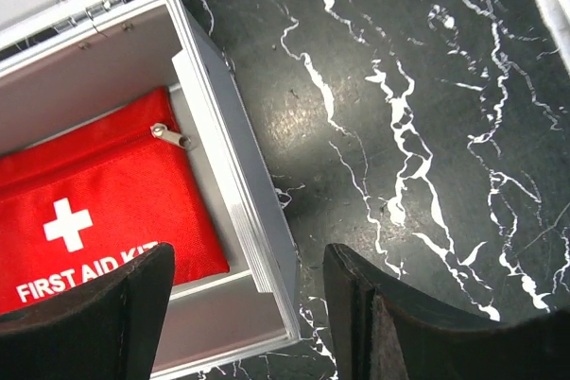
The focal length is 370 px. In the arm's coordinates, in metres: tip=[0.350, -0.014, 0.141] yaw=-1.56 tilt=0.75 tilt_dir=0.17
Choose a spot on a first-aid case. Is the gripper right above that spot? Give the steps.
First-aid case: pixel (56, 71)
Going straight down, the gripper lands at: (253, 241)
Offset right in the picture ≈ -0.095 m
Offset up in the picture ≈ 0.075 m
Picture right, in the arm's axes = (cos(yaw), sin(yaw)) = (cos(-1.56), sin(-1.56)) = (0.011, -1.000)
Picture up, in the arm's axes = (-sin(yaw), cos(yaw)) = (1.000, 0.011)
Move = offset right × picture right + offset up × picture up = -0.095 × (0.011, -1.000) + 0.075 × (1.000, 0.011) = (0.074, 0.096) m
Goal = tip + move = (0.350, -0.014) + (0.074, 0.096) = (0.424, 0.082) m
Length of the move = √(0.074² + 0.096²) = 0.121 m
Lined up (within 0.02 m)? 0.121 ≥ 0.02, so no
